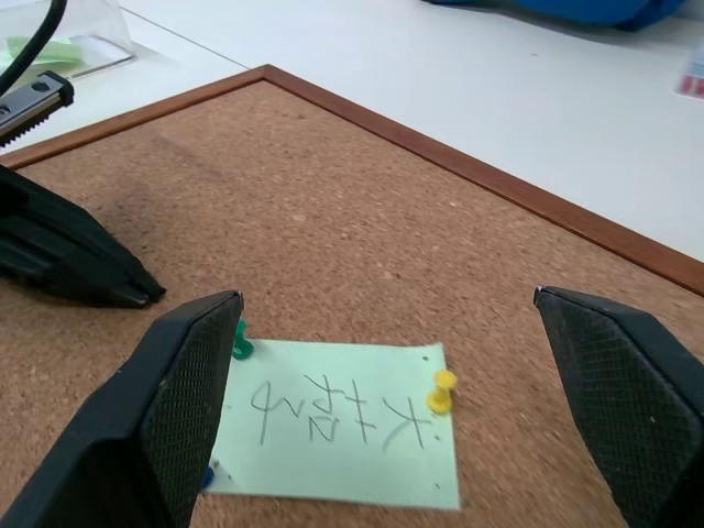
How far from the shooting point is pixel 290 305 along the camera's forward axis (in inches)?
6.50

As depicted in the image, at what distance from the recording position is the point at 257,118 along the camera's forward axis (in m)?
0.272

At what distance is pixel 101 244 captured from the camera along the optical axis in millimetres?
157

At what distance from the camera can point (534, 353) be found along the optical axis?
0.149m

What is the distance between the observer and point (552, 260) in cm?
18.1

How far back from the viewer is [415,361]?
146 millimetres

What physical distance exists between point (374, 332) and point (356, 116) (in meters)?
0.164

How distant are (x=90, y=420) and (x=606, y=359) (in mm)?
83

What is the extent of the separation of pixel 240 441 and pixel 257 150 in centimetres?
16.7

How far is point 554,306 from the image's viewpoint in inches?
3.75

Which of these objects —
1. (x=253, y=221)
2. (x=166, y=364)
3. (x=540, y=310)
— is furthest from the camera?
(x=253, y=221)

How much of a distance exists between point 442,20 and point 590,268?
390 millimetres

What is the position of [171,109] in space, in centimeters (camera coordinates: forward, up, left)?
(27.9, 10.1, 11.4)

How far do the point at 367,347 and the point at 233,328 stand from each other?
0.062 meters

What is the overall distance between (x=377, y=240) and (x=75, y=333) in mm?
123

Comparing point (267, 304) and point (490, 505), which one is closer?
point (490, 505)

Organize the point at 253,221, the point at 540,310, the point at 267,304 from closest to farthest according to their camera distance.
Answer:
1. the point at 540,310
2. the point at 267,304
3. the point at 253,221

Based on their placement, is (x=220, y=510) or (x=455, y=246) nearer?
(x=220, y=510)

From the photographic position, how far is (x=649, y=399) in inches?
2.55

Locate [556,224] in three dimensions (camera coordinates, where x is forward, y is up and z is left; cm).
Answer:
(19.8, 1.8, -9.7)

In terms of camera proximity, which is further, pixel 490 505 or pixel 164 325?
pixel 490 505

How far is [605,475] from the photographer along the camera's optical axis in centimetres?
7.6

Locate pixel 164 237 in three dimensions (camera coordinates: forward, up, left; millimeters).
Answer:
(193, 12, 82)
